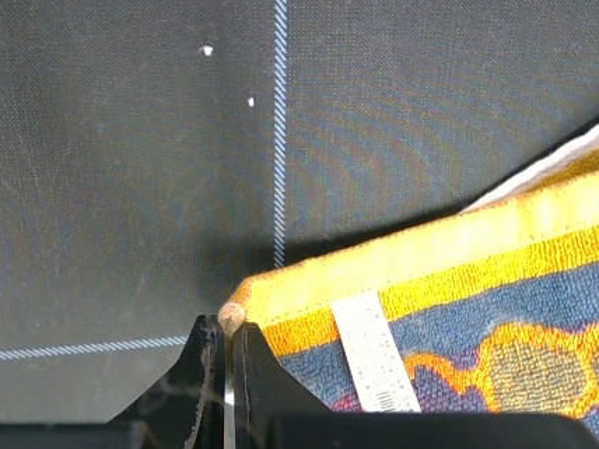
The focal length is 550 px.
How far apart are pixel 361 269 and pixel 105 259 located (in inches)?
3.03

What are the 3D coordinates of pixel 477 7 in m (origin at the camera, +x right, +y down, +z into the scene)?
(0.048, -0.059, 0.161)

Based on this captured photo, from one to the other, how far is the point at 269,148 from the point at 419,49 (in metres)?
0.050

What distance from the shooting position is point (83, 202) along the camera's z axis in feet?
0.503

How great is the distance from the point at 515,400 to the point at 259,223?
9.7 centimetres

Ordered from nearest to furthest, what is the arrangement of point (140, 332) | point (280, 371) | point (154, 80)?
1. point (280, 371)
2. point (154, 80)
3. point (140, 332)

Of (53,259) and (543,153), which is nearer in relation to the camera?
(53,259)

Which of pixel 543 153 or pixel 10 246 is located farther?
pixel 543 153

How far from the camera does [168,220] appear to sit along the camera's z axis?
0.161 m

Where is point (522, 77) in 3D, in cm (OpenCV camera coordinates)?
(6.4, -4.2, 17.0)

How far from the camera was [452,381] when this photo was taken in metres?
0.171

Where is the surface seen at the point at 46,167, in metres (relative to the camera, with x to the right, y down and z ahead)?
(-0.070, -0.016, 0.148)

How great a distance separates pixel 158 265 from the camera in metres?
0.164

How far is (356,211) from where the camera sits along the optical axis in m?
0.173

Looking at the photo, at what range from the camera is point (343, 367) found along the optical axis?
160 mm

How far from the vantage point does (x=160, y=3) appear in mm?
142

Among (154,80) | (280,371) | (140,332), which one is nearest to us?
(280,371)

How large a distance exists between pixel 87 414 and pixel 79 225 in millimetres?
68

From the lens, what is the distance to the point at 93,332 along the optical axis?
167 millimetres

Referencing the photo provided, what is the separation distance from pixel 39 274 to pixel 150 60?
0.231ft

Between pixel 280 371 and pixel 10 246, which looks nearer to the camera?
pixel 280 371

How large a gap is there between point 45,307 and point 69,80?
0.223ft

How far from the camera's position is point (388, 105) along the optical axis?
0.164 metres
